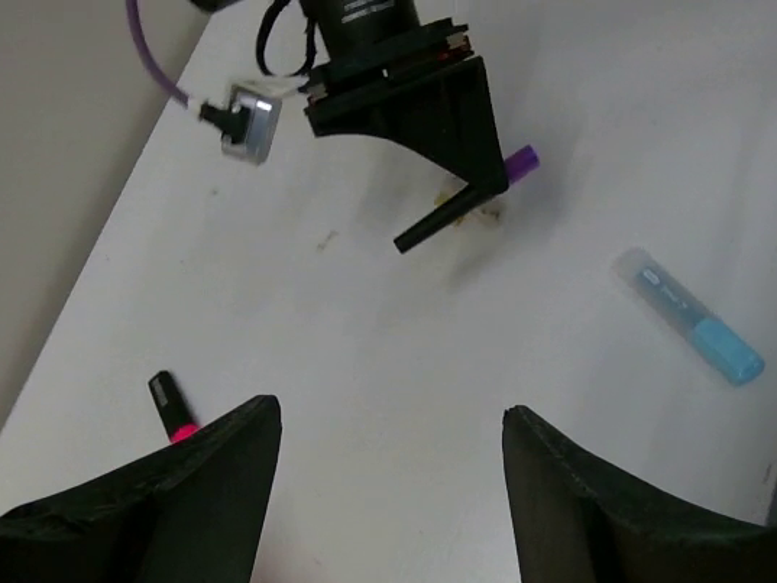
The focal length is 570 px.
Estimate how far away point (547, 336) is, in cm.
42.0
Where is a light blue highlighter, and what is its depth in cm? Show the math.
Pixel: (718, 343)
Endpoints: (620, 256), (754, 376)
Apparent size = sqrt((754 - 620)**2 + (376 - 256)**2) = 180 px
True size ~ 12.3 cm
Distance from the camera = focal length * true size / apparent size = 570 * 12.3 / 180 = 39.0 cm
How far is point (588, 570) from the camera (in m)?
0.08
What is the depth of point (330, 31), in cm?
31.0
